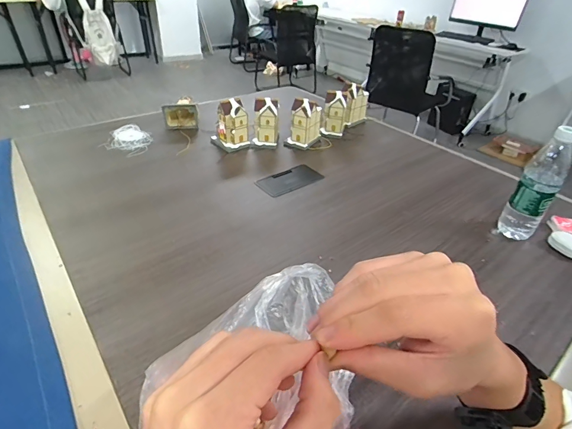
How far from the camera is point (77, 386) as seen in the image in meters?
0.419

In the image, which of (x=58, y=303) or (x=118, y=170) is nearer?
(x=58, y=303)

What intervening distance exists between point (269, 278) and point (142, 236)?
0.317m

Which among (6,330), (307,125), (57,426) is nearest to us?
(57,426)

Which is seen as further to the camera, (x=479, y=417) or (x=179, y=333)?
(x=179, y=333)

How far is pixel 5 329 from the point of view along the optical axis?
473 mm

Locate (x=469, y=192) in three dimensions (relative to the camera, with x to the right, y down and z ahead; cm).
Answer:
(47.2, -5.7, 88.9)

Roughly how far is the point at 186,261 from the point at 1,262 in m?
0.299

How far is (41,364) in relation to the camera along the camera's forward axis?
17.15 inches

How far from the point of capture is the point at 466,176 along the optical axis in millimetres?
920

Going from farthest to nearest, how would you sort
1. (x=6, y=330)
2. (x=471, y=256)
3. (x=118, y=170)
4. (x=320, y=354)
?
(x=118, y=170) → (x=471, y=256) → (x=6, y=330) → (x=320, y=354)

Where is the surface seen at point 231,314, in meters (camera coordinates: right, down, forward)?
(-0.063, 0.117, 0.401)

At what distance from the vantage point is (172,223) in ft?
2.310

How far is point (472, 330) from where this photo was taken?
0.565 feet

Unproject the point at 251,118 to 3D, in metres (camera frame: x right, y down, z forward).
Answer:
(-0.096, -0.267, 0.960)

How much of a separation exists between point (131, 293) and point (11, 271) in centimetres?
20.6

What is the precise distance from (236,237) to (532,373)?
0.489 meters

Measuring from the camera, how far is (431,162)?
985 millimetres

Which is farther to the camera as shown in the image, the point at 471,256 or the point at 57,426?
the point at 471,256

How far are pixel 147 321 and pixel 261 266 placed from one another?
19.2cm

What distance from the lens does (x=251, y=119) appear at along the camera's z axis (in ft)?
3.160

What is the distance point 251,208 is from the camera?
2.483 feet

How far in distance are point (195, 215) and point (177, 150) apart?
30.6cm
